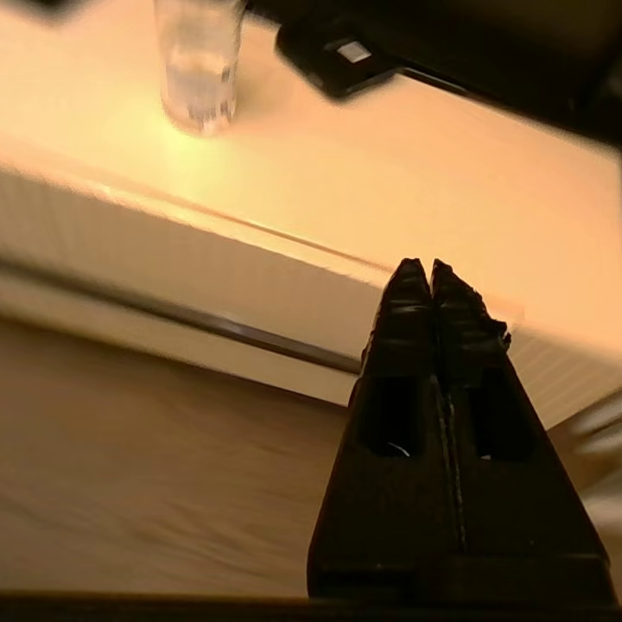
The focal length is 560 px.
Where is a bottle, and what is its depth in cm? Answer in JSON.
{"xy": [187, 102], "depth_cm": 51.5}
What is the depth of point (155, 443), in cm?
80.9
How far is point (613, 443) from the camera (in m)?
0.925
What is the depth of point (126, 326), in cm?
69.4
